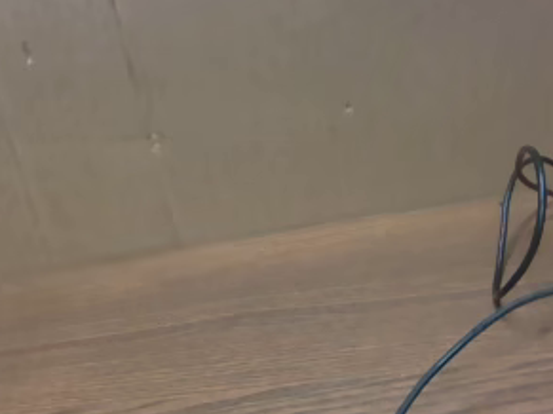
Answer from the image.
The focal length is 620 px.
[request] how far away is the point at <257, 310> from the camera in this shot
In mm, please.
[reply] 498
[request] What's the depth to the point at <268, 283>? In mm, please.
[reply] 536
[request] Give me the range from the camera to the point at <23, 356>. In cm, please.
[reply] 50.5
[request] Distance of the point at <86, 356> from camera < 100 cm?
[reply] Yes
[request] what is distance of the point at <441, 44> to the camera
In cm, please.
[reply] 57.0
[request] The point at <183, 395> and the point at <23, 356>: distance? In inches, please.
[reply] 7.0
